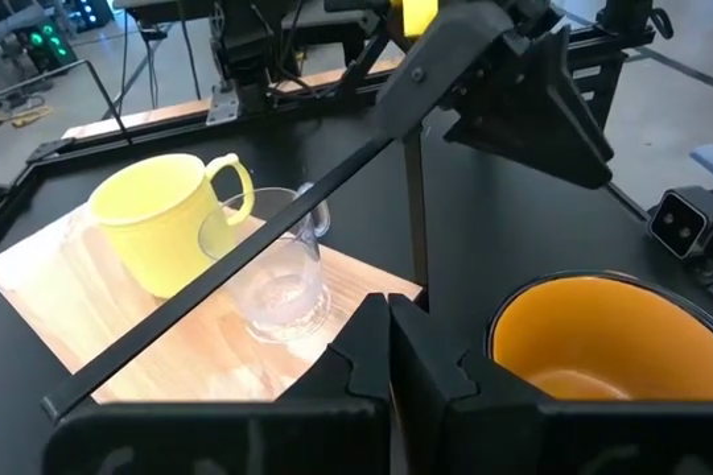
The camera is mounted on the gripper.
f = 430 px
In this image, the handle located at (229, 160) sits on the gripper's left.
Measured against the claw, the yellow cup located at (169, 210) lies left.
The side of the gripper that the orange-brown cup located at (596, 334) is on is the right.
The axial distance from the jaws to the yellow cup located at (169, 210) is 7.2 in.
Only counting the approach direction, the orange-brown cup located at (596, 334) is forward of the fingertip plane by 4.8 in.
